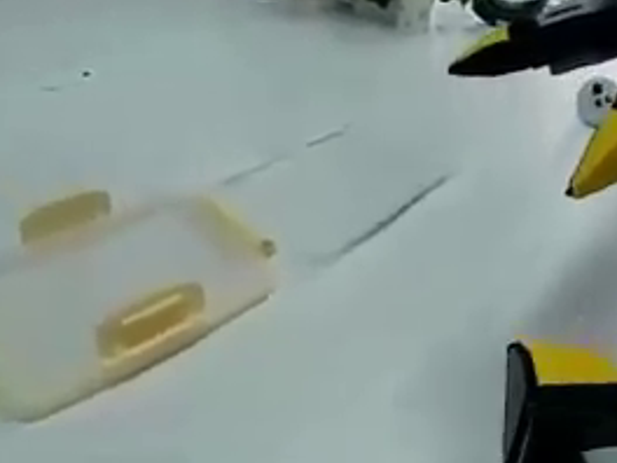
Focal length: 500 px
> closer to camera: pixel (101, 230) or pixel (269, 43)?
Pixel (101, 230).
> How do the white table at (225, 92) and pixel (498, 459) compare, which is closer to the camera?
Pixel (498, 459).
> How far is pixel (150, 199) to the white table at (225, 92) (centimeters)?
~20.4 centimeters.
> Compare the depth of pixel (356, 85) and pixel (150, 199). Which is farther?
Pixel (356, 85).
> 31 centimeters: is pixel (251, 403) farther than that from the camera?
No.
> How much distance separates the camera from pixel (75, 382) (centimeters)?
~21.4 centimeters.
> Measure how far pixel (251, 403) and pixel (356, 85) are from each other. [centimeters]
~42.3 centimeters.
> How far is pixel (269, 43) to pixel (498, 459) (centimeters)?
~59.4 centimeters.
